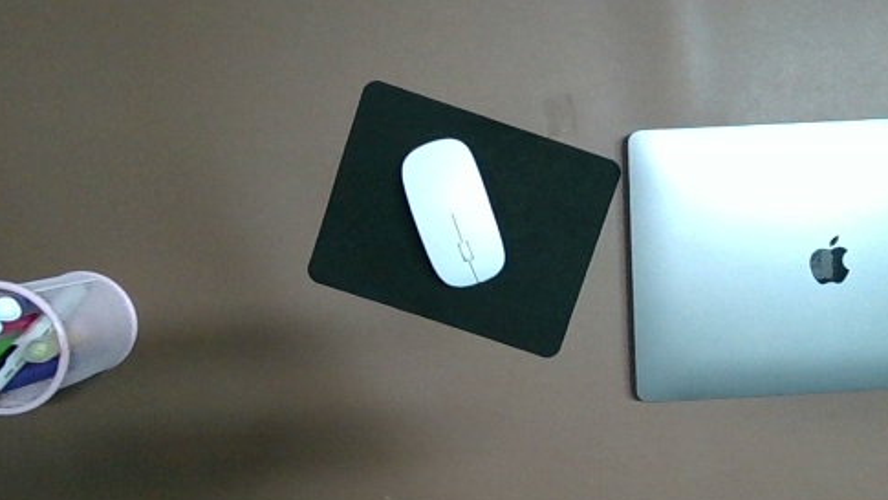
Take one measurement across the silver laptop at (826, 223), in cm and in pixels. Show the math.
Physical size ≈ 20.8 cm
Edge pixels: (822, 124), (834, 391)
Size in pixels = √((834 - 822)² + (391 - 124)²) = 267 px
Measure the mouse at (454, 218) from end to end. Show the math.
Physical size ≈ 11.2 cm
Edge pixels: (429, 142), (476, 284)
Size in pixels = √((476 - 429)² + (284 - 142)²) = 150 px
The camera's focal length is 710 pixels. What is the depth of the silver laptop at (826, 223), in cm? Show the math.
Distance = focal length · physical size / size in pixels = 710 · 20.8 / 267 = 55.3 cm
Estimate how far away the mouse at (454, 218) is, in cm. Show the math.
Distance = focal length · physical size / size in pixels = 710 · 11.2 / 150 = 53.0 cm
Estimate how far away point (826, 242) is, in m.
0.55
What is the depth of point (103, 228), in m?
0.55
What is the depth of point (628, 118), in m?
0.54
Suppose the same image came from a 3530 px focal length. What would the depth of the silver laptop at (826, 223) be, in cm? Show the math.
Distance = focal length · physical size / size in pixels = 3530 · 20.8 / 267 = 275.0 cm
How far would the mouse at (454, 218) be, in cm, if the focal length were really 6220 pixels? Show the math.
Distance = focal length · physical size / size in pixels = 6220 · 11.2 / 150 = 464.4 cm
